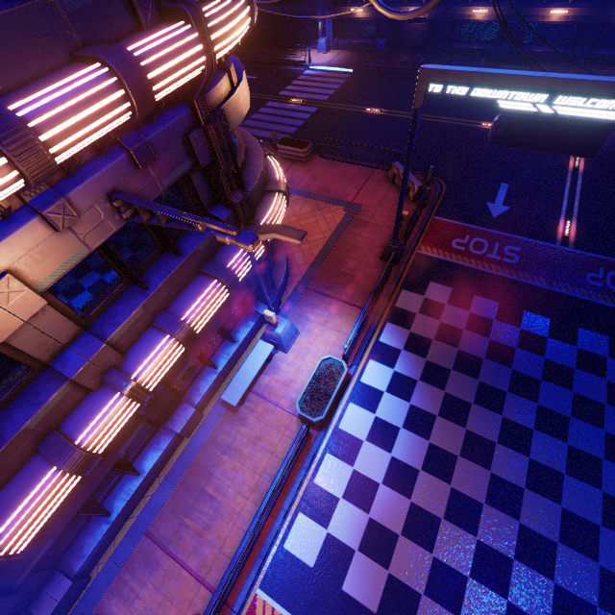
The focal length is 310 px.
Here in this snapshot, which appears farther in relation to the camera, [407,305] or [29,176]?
[407,305]

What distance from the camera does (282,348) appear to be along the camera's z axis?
11766mm

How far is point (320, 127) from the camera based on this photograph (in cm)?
2200

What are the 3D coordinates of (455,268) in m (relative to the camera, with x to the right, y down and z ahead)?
(6.54, -1.73, 13.63)

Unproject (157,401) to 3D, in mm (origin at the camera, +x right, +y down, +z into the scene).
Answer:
(-4130, 2573, 8445)

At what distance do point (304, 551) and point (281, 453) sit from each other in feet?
8.57

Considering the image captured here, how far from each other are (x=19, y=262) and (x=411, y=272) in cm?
1285

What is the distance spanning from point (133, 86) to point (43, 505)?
7.35 metres

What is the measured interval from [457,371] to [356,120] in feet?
63.0

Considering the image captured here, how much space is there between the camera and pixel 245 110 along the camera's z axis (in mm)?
8148

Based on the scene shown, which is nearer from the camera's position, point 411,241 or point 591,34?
point 411,241

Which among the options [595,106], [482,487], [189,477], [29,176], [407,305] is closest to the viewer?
[29,176]

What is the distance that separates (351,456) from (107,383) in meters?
7.27

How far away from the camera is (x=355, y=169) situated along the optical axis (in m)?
18.3

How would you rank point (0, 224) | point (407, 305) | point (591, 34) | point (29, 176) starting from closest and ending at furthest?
point (29, 176)
point (0, 224)
point (407, 305)
point (591, 34)

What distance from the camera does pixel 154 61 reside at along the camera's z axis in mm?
4688

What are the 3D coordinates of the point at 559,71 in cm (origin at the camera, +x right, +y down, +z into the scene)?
(1846, -1726, 2250)

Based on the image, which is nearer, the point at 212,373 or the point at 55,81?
the point at 55,81

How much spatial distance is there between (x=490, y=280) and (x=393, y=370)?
606 centimetres

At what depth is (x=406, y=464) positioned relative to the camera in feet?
31.3

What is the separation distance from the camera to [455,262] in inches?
544

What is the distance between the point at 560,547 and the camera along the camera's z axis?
810 cm

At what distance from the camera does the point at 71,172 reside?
4.89 meters
